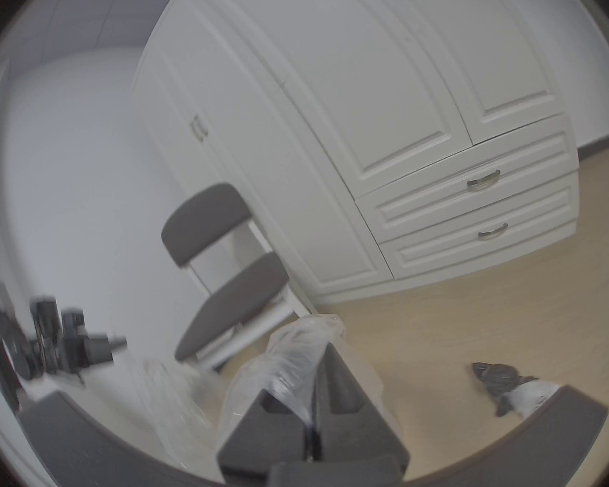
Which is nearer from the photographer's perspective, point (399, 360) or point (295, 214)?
point (399, 360)

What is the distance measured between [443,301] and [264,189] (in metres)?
0.80

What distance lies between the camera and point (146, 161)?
840 mm

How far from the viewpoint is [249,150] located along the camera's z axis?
2.109 ft

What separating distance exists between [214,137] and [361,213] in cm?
67.1

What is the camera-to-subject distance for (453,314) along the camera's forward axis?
0.48m

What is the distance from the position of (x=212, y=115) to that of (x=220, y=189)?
1.025 ft

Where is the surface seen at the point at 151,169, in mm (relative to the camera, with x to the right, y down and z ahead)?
(-907, -441, 861)

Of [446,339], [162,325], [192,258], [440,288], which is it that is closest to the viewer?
[446,339]

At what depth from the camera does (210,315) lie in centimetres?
48.4

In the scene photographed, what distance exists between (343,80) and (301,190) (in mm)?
382

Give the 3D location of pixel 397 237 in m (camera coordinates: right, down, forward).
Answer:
(0.322, -0.023, 0.597)

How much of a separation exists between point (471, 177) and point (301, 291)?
0.82 metres

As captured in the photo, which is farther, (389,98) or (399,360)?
(399,360)

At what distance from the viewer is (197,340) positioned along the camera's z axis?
376 mm

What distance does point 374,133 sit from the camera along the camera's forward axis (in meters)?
0.46

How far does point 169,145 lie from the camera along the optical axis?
791 mm

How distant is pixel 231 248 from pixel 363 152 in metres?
0.83

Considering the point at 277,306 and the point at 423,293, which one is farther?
the point at 423,293

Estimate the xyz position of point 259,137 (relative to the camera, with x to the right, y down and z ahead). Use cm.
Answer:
(-16.1, -37.9, 60.1)

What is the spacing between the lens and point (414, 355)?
0.46m

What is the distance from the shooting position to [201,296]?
1.03 metres

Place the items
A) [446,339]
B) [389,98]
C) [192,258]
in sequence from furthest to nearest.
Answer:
1. [192,258]
2. [446,339]
3. [389,98]
